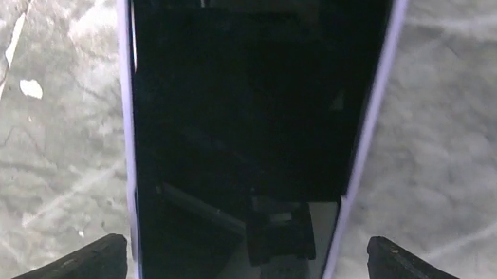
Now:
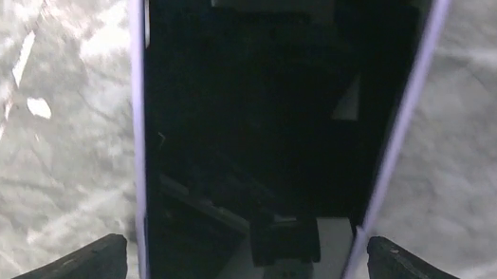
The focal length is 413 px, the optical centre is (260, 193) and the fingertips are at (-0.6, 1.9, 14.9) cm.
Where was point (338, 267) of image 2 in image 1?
[326, 239]
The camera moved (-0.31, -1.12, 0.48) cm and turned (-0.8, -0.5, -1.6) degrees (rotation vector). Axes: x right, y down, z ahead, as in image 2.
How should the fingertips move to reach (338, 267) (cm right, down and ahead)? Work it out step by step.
Match in image 1: (326, 239)
Lens distortion: small
With the camera's turn undone = (326, 239) rotated by (0.8, 0.5, 1.6) degrees = (328, 235)
Shift in y = 235 - 267 = -32 px
Pixels from centre = 235 - 193 = 42 px
Depth = (focal length * move down - pixels from centre * move ahead) / shift = (413 * (-1.12) - 42 * 0.48) / (-32) = (-462.56 - 20.16) / (-32) = -482.72 / (-32) = 15.1 cm
Right of the camera = (x - centre x) * depth / focal length = (338 - 260) * 15.1 / 413 = 2.9 cm
Down from the camera = (y - centre y) * depth / focal length = (267 - 193) * 15.1 / 413 = 2.7 cm
Offset = (right, down, depth) - fingertips = (2.9, 2.7, 15.1) - (-0.6, 1.9, 14.9) = (3.5, 0.8, 0.2) cm
Is that point where the fingertips would close? maybe
